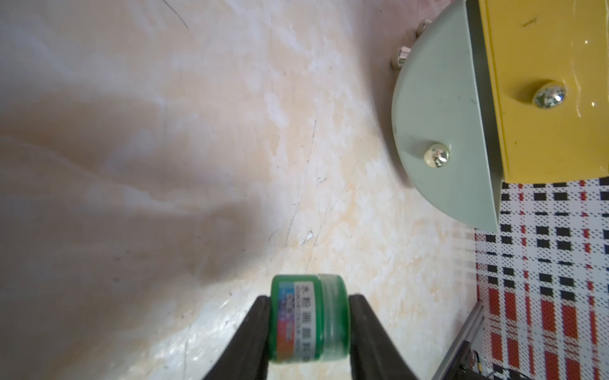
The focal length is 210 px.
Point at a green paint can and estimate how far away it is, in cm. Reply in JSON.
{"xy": [309, 326], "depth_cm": 7.7}
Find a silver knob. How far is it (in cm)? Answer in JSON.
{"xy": [436, 156], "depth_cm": 20.7}
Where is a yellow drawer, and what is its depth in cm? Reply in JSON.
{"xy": [546, 38], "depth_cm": 18.5}
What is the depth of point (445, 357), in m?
0.38
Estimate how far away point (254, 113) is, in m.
0.14
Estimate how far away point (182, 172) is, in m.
0.11
